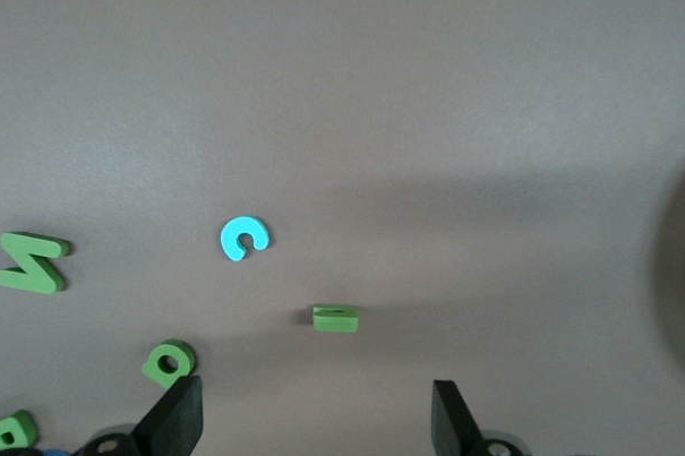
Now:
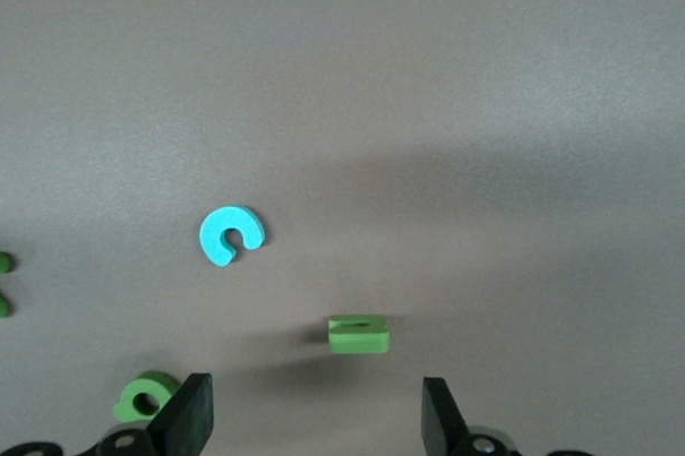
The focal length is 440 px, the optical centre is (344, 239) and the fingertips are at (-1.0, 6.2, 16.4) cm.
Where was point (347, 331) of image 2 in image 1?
[327, 315]
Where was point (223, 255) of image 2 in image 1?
[237, 252]
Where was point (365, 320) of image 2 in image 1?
[341, 308]
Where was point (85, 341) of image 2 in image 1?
[122, 313]
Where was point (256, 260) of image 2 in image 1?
[262, 258]
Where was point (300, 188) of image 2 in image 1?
[299, 205]
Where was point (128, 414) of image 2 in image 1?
[153, 372]
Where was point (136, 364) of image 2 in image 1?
[161, 333]
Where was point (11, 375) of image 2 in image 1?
[62, 336]
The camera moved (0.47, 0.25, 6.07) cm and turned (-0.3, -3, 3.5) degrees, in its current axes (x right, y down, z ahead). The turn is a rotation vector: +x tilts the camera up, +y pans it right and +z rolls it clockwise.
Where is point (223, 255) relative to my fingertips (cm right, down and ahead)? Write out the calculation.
Same point in image 1: (237, 252)
Lens distortion: small
Corrected for the turn = (237, 252) rotated by (0.3, 3, -3.5) degrees = (262, 255)
Parallax in x = 262 - 223 = 39 px
Pixels from centre = 262 - 344 = -82 px
Depth = (focal length * move right - pixels from centre * move ahead) / parallax = (440 * 0.47 - (-82) * 6.07) / 39 = (206.8 - (-497.74)) / 39 = 704.54 / 39 = 18.1 cm
Right of the camera = (x - centre x) * depth / focal length = (223 - 344) * 18.1 / 440 = -5.0 cm
Down from the camera = (y - centre y) * depth / focal length = (255 - 239) * 18.1 / 440 = 0.7 cm
Offset = (right, down, depth) - fingertips = (-5.0, 0.7, 18.1) - (-1.0, 6.2, 16.4) = (-4.0, -5.5, 1.7) cm
Is that point where the fingertips would close? no
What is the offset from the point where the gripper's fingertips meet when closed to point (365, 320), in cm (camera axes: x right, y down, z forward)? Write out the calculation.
Same point in image 1: (341, 308)
Lens distortion: small
Corrected for the turn = (341, 308) rotated by (0.3, 3, -3.5) degrees = (368, 305)
Parallax in y = 305 - 320 = -15 px
Pixels from centre = 305 - 239 = 66 px
Depth = (focal length * move down - pixels from centre * move ahead) / parallax = (440 * 0.25 - 66 * 6.07) / (-15) = (110 - 400.62) / (-15) = -290.62 / (-15) = 19.4 cm
Right of the camera = (x - centre x) * depth / focal length = (365 - 344) * 19.4 / 440 = 0.9 cm
Down from the camera = (y - centre y) * depth / focal length = (320 - 239) * 19.4 / 440 = 3.6 cm
Offset = (right, down, depth) - fingertips = (0.9, 3.6, 19.4) - (-1.0, 6.2, 16.4) = (1.9, -2.6, 3.0) cm
Is that point where the fingertips would close? no
